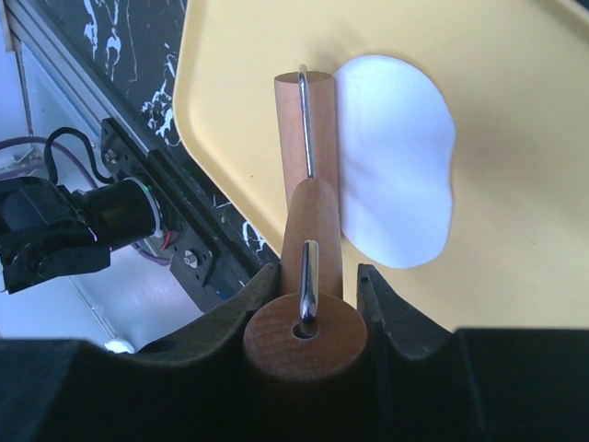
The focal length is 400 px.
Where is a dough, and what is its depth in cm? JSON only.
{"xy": [397, 128], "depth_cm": 20.2}
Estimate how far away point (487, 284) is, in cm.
20.5
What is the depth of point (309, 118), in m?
0.192
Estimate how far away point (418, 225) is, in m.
0.215
